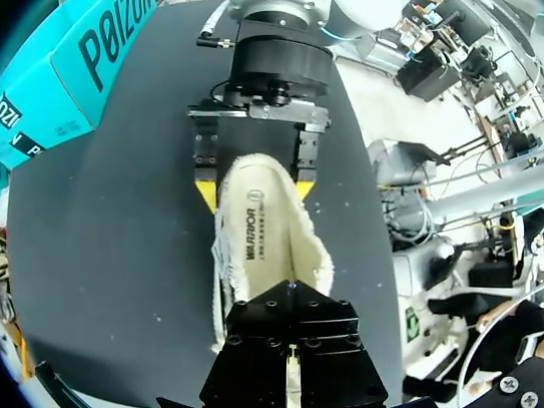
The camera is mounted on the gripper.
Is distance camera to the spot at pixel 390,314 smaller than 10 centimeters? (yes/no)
no

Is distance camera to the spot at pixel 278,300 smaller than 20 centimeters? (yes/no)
yes

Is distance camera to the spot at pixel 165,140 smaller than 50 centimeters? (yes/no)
yes

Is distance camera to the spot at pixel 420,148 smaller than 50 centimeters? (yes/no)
no

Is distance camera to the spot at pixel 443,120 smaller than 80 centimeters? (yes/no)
no

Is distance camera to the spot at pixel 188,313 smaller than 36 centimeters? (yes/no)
yes

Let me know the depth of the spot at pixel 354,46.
146.5 centimeters

